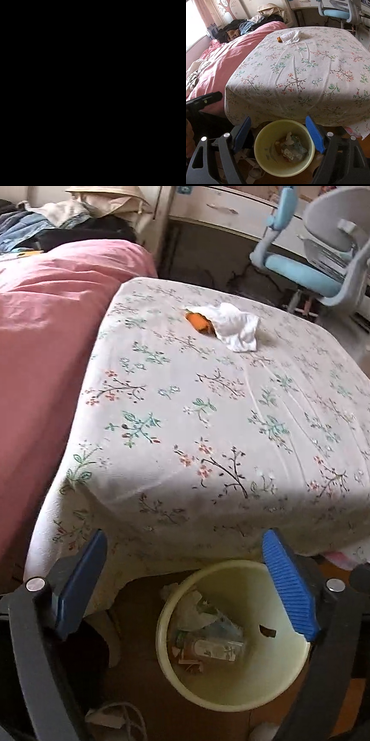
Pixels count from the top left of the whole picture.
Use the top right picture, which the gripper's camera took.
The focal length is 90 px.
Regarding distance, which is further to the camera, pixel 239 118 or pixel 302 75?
pixel 239 118

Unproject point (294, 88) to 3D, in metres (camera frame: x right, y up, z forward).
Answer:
(0.032, 0.006, 0.164)

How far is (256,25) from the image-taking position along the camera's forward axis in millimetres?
693

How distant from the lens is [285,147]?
1.301ft

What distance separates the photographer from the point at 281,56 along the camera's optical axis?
0.252 meters

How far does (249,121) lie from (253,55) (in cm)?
29.1

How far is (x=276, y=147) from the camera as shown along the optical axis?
1.361 ft

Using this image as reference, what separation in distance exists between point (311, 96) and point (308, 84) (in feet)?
0.074

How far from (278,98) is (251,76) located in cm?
9.5

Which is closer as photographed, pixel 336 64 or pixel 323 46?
pixel 336 64

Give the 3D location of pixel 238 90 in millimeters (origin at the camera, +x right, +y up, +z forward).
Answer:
(-120, 6, 243)

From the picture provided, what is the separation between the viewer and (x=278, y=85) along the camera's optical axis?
178mm

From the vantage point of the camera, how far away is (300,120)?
0.921 ft

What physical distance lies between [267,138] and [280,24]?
819 mm

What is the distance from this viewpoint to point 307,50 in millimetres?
238

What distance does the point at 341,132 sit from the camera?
0.344 m

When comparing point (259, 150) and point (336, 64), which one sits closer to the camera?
point (336, 64)
